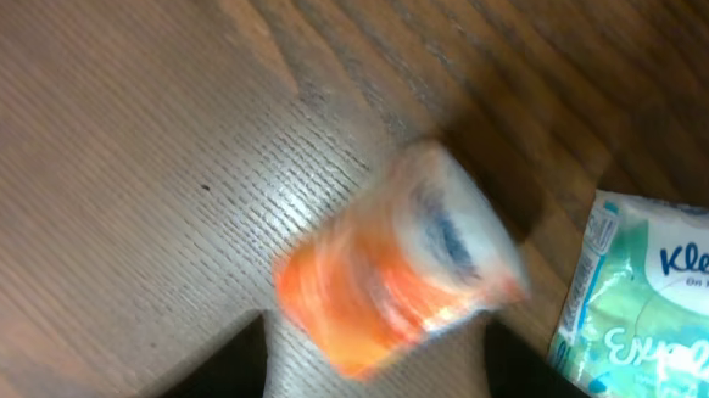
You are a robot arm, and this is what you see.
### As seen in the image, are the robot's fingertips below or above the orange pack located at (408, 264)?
In the image, the robot's fingertips are below the orange pack located at (408, 264).

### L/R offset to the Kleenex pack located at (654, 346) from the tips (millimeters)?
83 millimeters right to line up with the Kleenex pack located at (654, 346).

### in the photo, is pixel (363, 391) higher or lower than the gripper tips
Pixel (363, 391) is lower in the photo.

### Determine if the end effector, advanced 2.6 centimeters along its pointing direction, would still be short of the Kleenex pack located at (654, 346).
Nope.

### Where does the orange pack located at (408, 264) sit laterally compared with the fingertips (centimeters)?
That's 1 centimeter right.

